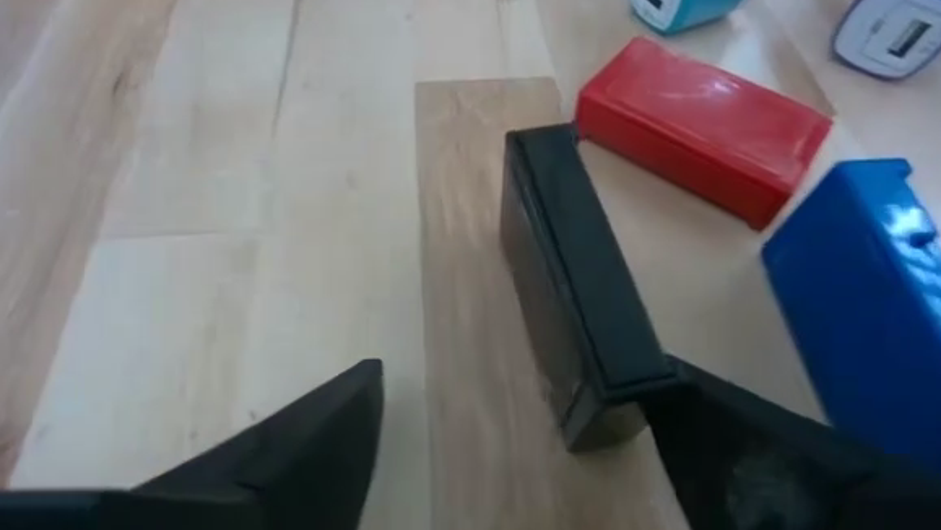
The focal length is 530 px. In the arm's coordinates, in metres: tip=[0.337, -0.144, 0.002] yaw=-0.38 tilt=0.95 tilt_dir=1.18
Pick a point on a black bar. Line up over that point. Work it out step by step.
Black bar: pixel (574, 278)
Going straight down, the gripper lands at: (516, 393)
Offset right in the image ≈ 0.007 m
Offset up in the image ≈ 0.006 m
Image right, in the arm's axes = (cos(yaw), sin(yaw)) = (cos(-0.38), sin(-0.38)) = (0.929, -0.371)
Image up, in the arm's axes = (-sin(yaw), cos(yaw)) = (0.371, 0.929)
Move = offset right × image right + offset up × image up = 0.007 × (0.929, -0.371) + 0.006 × (0.371, 0.929) = (0.009, 0.003) m
New position = tip + move = (0.337, -0.144) + (0.009, 0.003) = (0.346, -0.141) m
Distance to move = √(0.009² + 0.003²) = 0.009 m
Lined up already (within 0.02 m)? 0.009 < 0.02, so yes
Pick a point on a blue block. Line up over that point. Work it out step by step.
Blue block: pixel (889, 317)
Going straight down, the gripper lands at: (516, 393)
Offset right in the image ≈ 0.069 m
Offset up in the image ≈ 0.004 m
Image right, in the arm's axes = (cos(yaw), sin(yaw)) = (cos(-0.38), sin(-0.38)) = (0.929, -0.371)
Image up, in the arm's axes = (-sin(yaw), cos(yaw)) = (0.371, 0.929)
Move = offset right × image right + offset up × image up = 0.069 × (0.929, -0.371) + 0.004 × (0.371, 0.929) = (0.066, -0.022) m
New position = tip + move = (0.337, -0.144) + (0.066, -0.022) = (0.403, -0.166) m
Distance to move = √(0.066² + (-0.022)²) = 0.070 m
Lined up already (within 0.02 m)? 0.070 ≥ 0.02, so no
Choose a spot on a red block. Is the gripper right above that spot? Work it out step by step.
Red block: pixel (704, 124)
Going straight down, the gripper lands at: (516, 393)
Offset right in the image ≈ 0.052 m
Offset up in the image ≈ 0.068 m
Image right, in the arm's axes = (cos(yaw), sin(yaw)) = (cos(-0.38), sin(-0.38)) = (0.929, -0.371)
Image up, in the arm's axes = (-sin(yaw), cos(yaw)) = (0.371, 0.929)
Move = offset right × image right + offset up × image up = 0.052 × (0.929, -0.371) + 0.068 × (0.371, 0.929) = (0.074, 0.044) m
New position = tip + move = (0.337, -0.144) + (0.074, 0.044) = (0.411, -0.100) m
Distance to move = √(0.074² + 0.044²) = 0.086 m
Lined up (within 0.02 m)? 0.086 ≥ 0.02, so no
